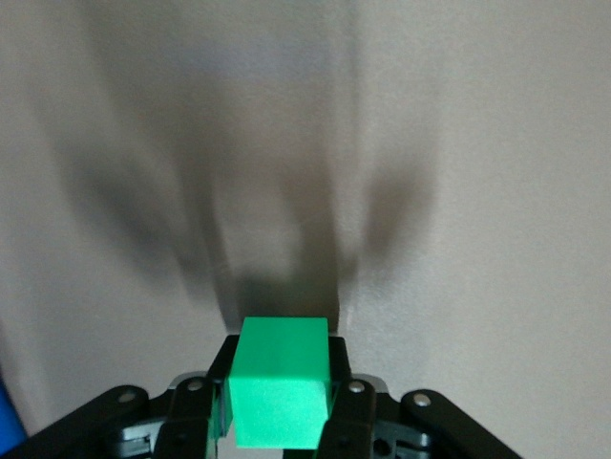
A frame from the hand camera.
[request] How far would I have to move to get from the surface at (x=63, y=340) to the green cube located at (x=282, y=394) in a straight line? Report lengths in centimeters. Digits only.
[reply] 11.3
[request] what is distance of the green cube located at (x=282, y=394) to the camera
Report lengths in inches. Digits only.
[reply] 4.8
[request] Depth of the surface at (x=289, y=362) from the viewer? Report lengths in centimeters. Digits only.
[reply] 12.8
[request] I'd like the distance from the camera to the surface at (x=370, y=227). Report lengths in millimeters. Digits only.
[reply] 137
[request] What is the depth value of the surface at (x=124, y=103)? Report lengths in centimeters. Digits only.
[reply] 12.4
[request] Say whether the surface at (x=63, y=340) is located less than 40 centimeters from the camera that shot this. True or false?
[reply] True.
